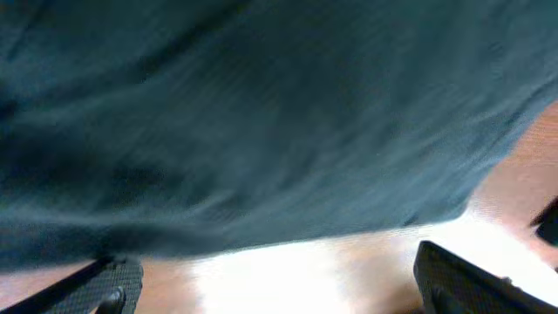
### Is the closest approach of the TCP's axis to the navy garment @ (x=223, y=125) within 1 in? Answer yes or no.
no

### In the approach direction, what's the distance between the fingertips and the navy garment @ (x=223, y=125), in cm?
The navy garment @ (x=223, y=125): 0.6 cm.

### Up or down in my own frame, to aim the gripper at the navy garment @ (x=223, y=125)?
You'd move up.

